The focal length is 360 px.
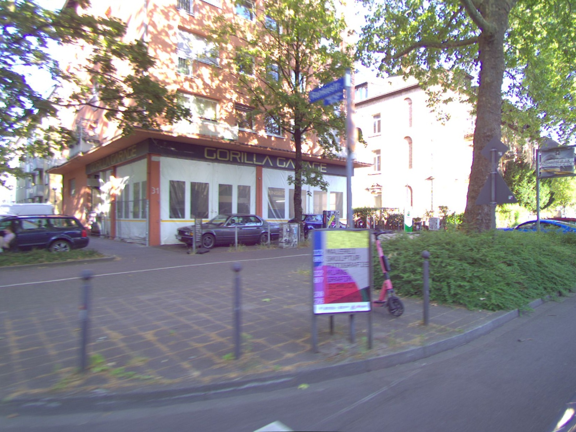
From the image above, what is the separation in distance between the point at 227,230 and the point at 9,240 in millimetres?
7246

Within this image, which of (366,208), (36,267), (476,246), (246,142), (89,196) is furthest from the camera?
(366,208)

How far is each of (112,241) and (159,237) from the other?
351cm

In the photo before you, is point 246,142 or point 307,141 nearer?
point 246,142

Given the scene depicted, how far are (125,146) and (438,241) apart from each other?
15.7 meters

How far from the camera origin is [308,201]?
21531 mm

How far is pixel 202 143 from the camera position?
16968mm

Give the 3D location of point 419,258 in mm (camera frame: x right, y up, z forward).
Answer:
(2551, -787, 6823)

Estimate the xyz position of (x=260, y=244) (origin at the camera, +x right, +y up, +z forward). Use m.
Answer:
(-1.12, -1.15, 15.03)

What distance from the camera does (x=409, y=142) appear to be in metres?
32.9

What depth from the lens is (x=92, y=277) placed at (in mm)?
8469

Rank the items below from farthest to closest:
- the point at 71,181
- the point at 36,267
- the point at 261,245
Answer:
the point at 71,181 → the point at 261,245 → the point at 36,267

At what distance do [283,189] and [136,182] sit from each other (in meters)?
7.59

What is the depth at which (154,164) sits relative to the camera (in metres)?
15.8

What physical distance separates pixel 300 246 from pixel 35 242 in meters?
9.49

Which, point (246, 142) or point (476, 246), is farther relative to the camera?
point (246, 142)

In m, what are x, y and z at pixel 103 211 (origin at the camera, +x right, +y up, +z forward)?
(-10.77, 0.23, 21.35)

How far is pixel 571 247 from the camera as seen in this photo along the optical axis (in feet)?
27.5

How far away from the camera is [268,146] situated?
60.3ft

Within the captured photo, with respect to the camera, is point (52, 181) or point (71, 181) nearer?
point (71, 181)

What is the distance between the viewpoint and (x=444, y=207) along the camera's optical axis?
89.1 ft

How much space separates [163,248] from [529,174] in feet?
122

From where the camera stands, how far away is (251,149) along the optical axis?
18.4 metres
